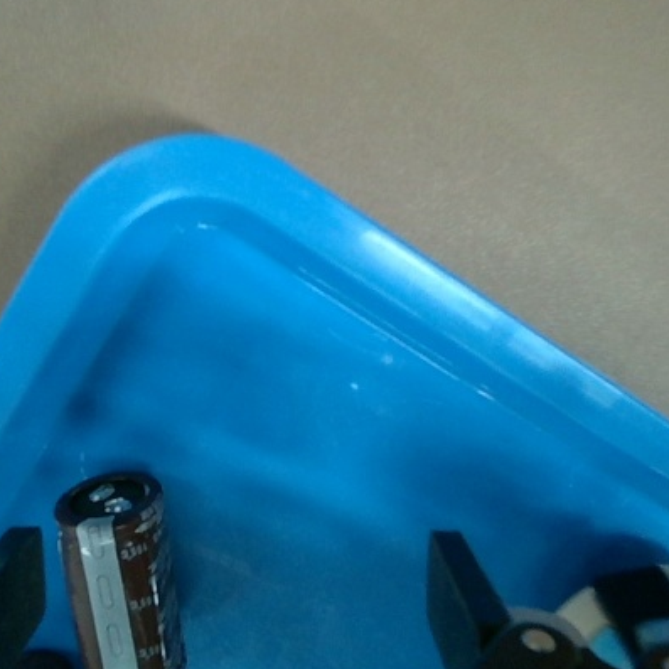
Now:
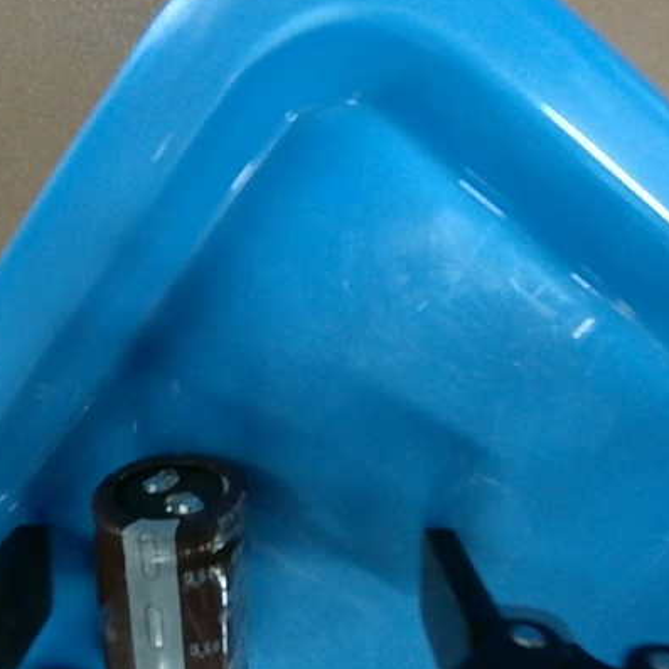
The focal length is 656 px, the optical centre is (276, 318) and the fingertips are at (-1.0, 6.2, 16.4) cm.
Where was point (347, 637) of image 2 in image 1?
[254, 595]
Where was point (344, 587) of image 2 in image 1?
[246, 557]
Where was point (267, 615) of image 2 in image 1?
[192, 583]
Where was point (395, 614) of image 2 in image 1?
[285, 577]
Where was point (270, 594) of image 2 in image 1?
[193, 567]
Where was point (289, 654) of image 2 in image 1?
[212, 612]
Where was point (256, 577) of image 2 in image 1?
[181, 556]
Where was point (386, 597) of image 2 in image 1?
[278, 563]
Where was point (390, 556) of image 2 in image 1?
[276, 532]
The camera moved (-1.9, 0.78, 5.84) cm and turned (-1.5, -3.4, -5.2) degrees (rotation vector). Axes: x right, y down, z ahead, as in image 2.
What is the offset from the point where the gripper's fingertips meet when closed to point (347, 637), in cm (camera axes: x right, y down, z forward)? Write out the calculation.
Same point in image 1: (254, 595)
Lens distortion: small
With the camera's turn undone = (254, 595) rotated by (1.5, 3.4, 5.2) degrees = (269, 573)
Disparity in x = 269 - 347 = -78 px
Pixels from centre = 269 - 276 = -7 px
Depth = (focal length * move right - pixels from centre * move ahead) / disparity = (656 * (-1.9) - (-7) * 5.84) / (-78) = (-1246.4 - (-40.88)) / (-78) = -1205.52 / (-78) = 15.5 cm
Right of the camera = (x - centre x) * depth / focal length = (347 - 276) * 15.5 / 656 = 1.7 cm
Down from the camera = (y - centre y) * depth / focal length = (637 - 318) * 15.5 / 656 = 7.5 cm
From the fingertips = (right, down, depth) - fingertips = (1.7, 7.5, 15.5) - (-1.0, 6.2, 16.4) = (2.7, 1.3, -0.9) cm
Between the fingers? maybe
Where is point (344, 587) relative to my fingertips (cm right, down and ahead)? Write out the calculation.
Same point in image 1: (246, 557)
Lens distortion: small
With the camera's turn undone = (246, 557) rotated by (1.5, 3.4, 5.2) degrees = (264, 535)
Disparity in x = 264 - 344 = -80 px
Pixels from centre = 264 - 276 = -12 px
Depth = (focal length * move right - pixels from centre * move ahead) / disparity = (656 * (-1.9) - (-12) * 5.84) / (-80) = (-1246.4 - (-70.08)) / (-80) = -1176.32 / (-80) = 14.7 cm
Right of the camera = (x - centre x) * depth / focal length = (344 - 276) * 14.7 / 656 = 1.5 cm
Down from the camera = (y - centre y) * depth / focal length = (587 - 318) * 14.7 / 656 = 6.0 cm
From the fingertips = (right, down, depth) - fingertips = (1.5, 6.0, 14.7) - (-1.0, 6.2, 16.4) = (2.5, -0.2, -1.7) cm
Between the fingers? maybe
